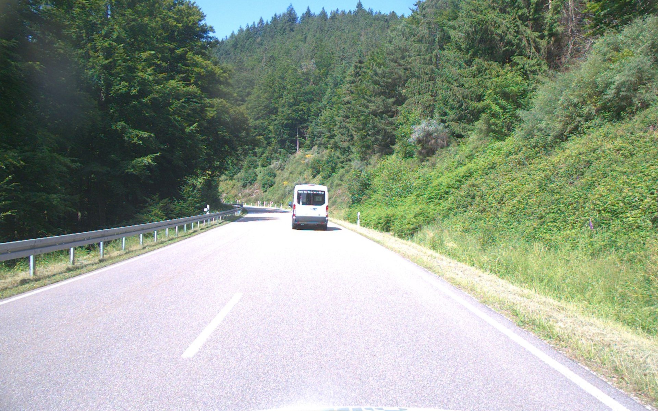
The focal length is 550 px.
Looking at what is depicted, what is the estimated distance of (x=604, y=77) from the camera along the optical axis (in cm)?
2032

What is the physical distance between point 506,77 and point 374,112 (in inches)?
1707

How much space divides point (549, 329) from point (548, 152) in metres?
18.0

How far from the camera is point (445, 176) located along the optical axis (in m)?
33.0

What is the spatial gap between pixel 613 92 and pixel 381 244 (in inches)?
385

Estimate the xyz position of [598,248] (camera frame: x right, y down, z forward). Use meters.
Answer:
(5.66, 0.95, 11.84)

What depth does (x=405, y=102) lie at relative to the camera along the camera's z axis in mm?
64782

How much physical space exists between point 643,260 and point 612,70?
13118 millimetres

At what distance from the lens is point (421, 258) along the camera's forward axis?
1567 centimetres

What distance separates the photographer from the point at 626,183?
1371 centimetres

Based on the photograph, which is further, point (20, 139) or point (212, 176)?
point (212, 176)

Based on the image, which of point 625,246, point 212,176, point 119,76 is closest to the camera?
point 625,246

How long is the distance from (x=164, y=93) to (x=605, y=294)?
54.7m

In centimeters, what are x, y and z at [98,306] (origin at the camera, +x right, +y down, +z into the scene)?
(-355, 149, 835)

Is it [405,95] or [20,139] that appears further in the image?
[405,95]

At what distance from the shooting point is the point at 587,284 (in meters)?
10.7

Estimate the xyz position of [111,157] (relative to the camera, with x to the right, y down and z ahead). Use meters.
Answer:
(-20.68, -3.99, 51.38)

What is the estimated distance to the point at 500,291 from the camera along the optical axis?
9958 mm

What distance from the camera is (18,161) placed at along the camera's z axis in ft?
84.1

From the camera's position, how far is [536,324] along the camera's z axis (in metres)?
7.26

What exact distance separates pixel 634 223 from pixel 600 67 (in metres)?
12.4

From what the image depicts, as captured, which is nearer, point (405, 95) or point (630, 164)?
point (630, 164)

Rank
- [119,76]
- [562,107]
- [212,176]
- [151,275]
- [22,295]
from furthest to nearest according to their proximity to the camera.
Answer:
[212,176] → [119,76] → [562,107] → [151,275] → [22,295]
